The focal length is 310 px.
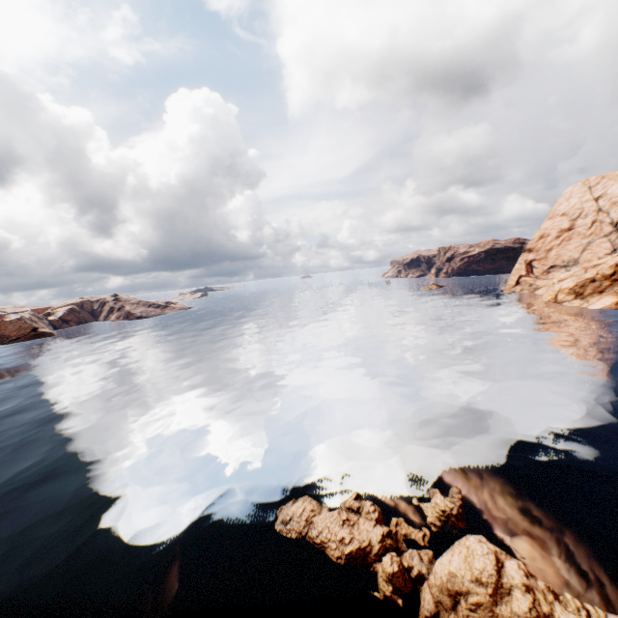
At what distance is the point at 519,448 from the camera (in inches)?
769

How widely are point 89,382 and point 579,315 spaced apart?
251 ft

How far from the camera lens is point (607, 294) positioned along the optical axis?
5378 centimetres

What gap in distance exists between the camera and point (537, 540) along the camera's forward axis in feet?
44.0

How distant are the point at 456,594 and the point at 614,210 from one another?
97.7 m

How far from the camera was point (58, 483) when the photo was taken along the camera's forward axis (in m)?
21.4

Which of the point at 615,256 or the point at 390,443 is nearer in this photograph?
the point at 390,443

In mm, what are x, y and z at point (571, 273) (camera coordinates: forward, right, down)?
(62844, 53319, -7168)

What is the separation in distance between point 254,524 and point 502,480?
44.8 feet

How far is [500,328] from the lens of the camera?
157 feet

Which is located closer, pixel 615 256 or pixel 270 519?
pixel 270 519

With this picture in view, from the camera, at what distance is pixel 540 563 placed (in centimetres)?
1244

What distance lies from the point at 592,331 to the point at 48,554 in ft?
190

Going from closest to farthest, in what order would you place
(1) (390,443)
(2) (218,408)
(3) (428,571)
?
1. (3) (428,571)
2. (1) (390,443)
3. (2) (218,408)

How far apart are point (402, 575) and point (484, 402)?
1810 cm

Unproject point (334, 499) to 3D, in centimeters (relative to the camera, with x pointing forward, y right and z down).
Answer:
(1702, 141, 1050)

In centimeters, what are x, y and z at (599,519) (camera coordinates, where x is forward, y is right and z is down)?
(1411, 1325, 959)

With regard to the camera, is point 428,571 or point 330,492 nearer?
point 428,571

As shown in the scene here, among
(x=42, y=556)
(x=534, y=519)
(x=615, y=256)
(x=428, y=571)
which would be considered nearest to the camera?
(x=428, y=571)

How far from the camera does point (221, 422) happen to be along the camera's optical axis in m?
27.5

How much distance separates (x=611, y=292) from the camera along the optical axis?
5366cm

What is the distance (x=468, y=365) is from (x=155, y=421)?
3296cm

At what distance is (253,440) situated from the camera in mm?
23938
